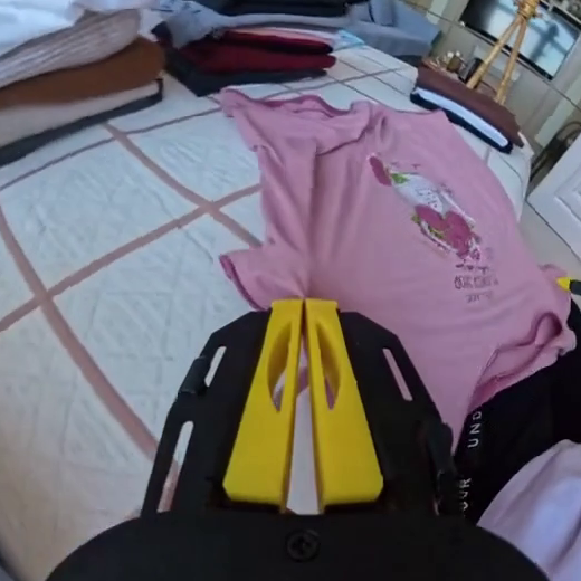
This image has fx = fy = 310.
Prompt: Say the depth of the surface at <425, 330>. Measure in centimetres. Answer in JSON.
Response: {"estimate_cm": 31.7}

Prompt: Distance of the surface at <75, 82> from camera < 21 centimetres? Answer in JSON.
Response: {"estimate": false}

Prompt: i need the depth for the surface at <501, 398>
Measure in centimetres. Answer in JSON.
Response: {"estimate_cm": 35.3}

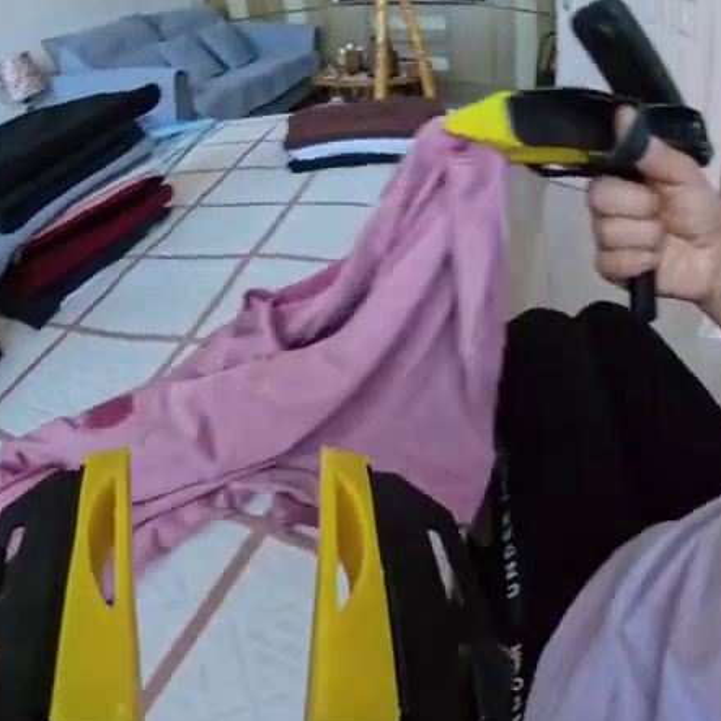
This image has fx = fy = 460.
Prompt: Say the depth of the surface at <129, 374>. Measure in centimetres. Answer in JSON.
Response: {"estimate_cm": 47.4}

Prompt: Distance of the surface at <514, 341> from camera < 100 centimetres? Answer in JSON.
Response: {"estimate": true}

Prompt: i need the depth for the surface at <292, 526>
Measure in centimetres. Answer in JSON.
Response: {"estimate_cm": 33.8}

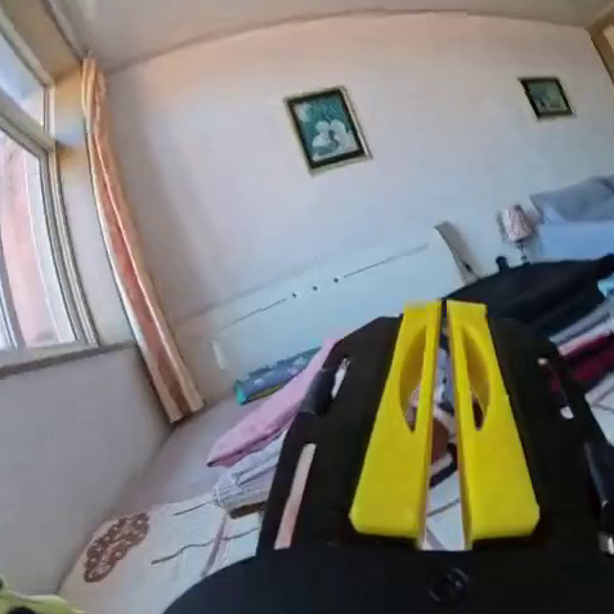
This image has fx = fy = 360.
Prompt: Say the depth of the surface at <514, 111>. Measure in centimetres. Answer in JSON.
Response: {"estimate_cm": 245.9}

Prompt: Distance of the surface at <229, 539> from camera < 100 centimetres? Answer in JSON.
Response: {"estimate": true}

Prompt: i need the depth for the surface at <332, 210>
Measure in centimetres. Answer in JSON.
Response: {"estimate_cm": 239.5}

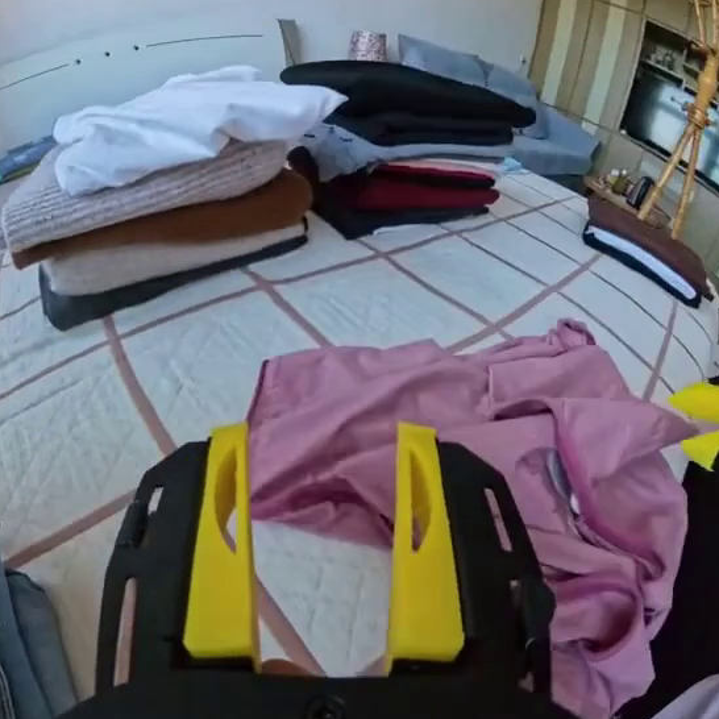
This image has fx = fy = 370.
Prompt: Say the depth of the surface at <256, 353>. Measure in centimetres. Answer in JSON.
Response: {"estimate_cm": 37.3}

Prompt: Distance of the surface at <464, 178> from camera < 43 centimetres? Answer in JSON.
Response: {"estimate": false}

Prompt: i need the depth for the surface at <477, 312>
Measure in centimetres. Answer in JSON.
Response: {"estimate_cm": 47.6}

